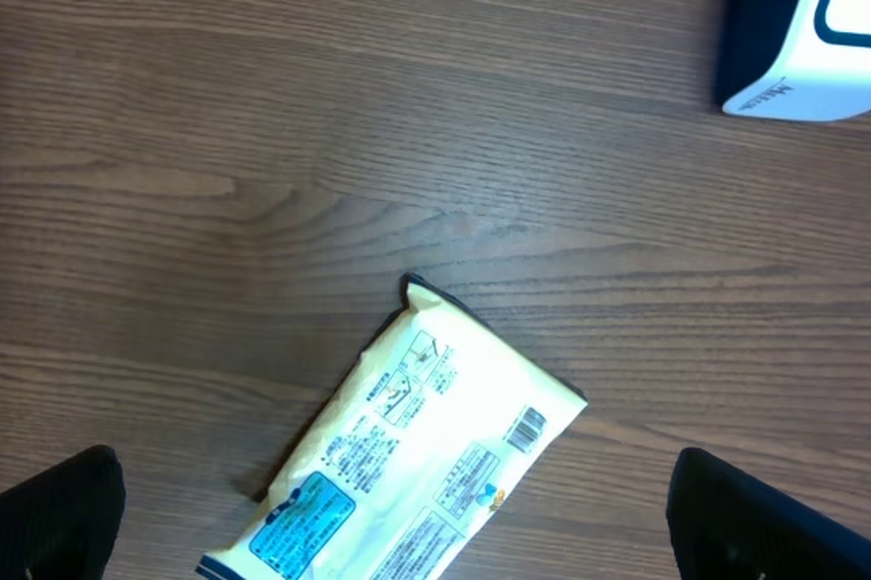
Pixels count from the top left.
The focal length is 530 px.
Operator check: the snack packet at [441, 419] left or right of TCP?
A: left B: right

B

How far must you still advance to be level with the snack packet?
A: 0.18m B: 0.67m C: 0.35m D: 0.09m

A

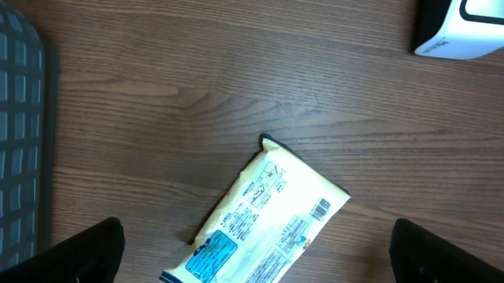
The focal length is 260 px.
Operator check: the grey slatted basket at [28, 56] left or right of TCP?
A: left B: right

A

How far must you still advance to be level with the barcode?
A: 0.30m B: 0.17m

B

